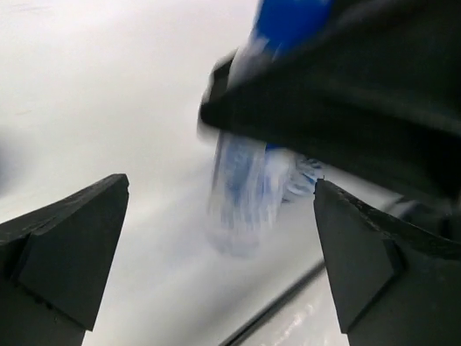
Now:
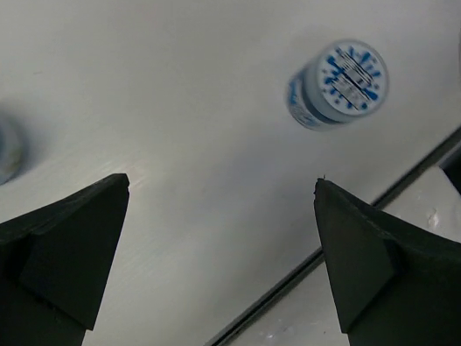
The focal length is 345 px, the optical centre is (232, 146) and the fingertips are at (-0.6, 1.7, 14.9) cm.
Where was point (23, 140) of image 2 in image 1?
out of view
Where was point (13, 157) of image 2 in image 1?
out of view
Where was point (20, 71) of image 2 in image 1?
[6, 105]
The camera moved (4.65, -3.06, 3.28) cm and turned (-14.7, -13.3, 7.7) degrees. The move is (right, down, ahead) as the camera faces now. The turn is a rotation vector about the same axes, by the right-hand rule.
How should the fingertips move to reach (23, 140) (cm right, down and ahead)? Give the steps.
Same point in image 1: out of view, so can't triangulate
Depth ~ 29.5 cm
Right of the camera ~ -18.1 cm
Down from the camera ~ -0.5 cm
Offset = (right, down, depth) - fingertips = (-18.1, -0.5, 29.5) - (-0.6, 1.7, 14.9) = (-17.5, -2.2, 14.6) cm
Is that point where the fingertips would close? no
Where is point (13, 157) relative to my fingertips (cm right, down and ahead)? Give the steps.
Same point in image 1: out of view, so can't triangulate
Depth ~ 26.1 cm
Right of the camera ~ -16.8 cm
Down from the camera ~ 0.8 cm
Offset = (right, down, depth) - fingertips = (-16.8, 0.8, 26.1) - (-0.6, 1.7, 14.9) = (-16.2, -0.9, 11.2) cm
Is that point where the fingertips would close? no
